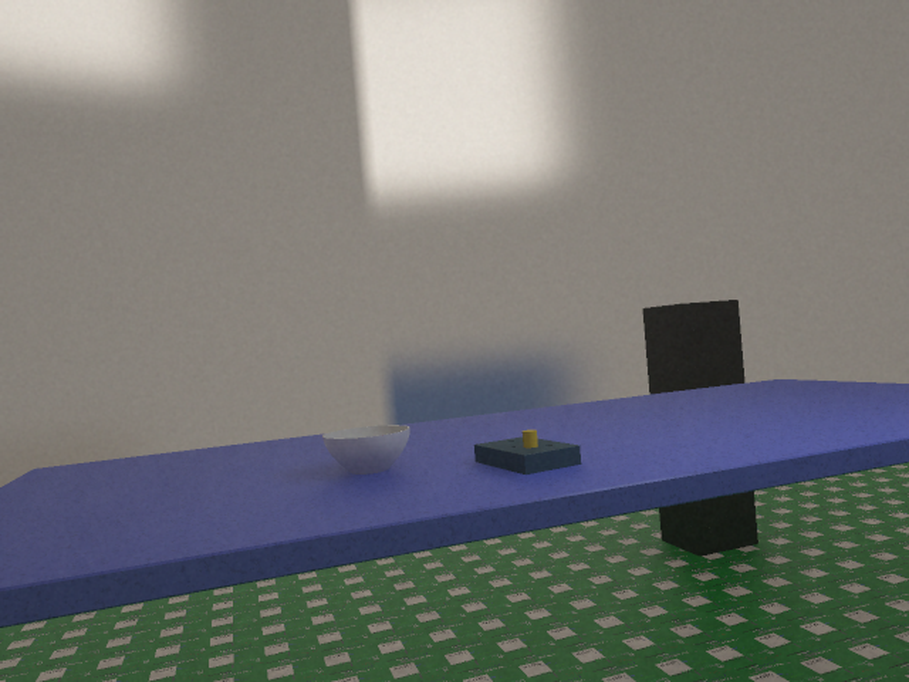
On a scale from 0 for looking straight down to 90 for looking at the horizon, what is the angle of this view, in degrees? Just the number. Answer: 90
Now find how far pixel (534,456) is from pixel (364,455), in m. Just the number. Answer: 0.209
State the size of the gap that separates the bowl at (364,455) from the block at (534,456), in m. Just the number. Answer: 0.084
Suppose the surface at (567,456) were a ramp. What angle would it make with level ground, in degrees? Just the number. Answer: 89
